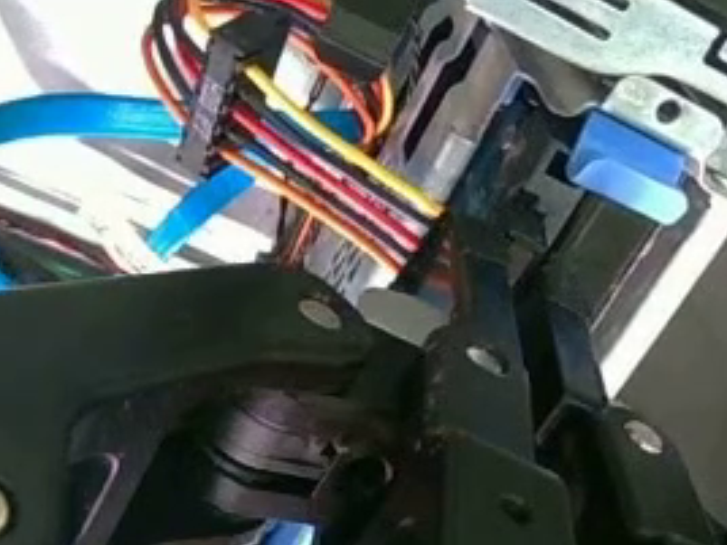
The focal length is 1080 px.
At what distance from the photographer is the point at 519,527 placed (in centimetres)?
8.7

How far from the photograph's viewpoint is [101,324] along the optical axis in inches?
3.71

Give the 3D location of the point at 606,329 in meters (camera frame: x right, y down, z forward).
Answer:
(0.038, 0.009, 0.168)

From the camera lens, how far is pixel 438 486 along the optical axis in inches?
3.51

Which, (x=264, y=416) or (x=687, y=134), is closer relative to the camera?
(x=264, y=416)

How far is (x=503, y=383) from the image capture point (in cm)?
11.8

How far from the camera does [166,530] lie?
10.2 centimetres

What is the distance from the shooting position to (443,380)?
11.3 cm

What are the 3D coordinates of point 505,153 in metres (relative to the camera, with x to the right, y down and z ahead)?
(0.021, -0.017, 0.160)

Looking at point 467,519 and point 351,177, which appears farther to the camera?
point 351,177

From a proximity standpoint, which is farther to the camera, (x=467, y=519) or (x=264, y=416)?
(x=264, y=416)

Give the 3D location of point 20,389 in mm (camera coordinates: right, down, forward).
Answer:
(-26, 9, 82)

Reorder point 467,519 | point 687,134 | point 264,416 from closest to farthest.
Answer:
point 467,519 → point 264,416 → point 687,134

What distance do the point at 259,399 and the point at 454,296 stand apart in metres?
0.038

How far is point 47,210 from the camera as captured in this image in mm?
319

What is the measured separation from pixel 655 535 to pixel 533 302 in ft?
0.176

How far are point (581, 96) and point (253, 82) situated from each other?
0.154 ft

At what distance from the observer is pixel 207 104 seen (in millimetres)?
157

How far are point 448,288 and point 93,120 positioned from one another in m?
0.075

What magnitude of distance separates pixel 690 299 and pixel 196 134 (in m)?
0.162

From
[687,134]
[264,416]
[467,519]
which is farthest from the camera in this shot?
[687,134]

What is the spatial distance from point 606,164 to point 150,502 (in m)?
0.078

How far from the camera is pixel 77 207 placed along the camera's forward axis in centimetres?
32.4
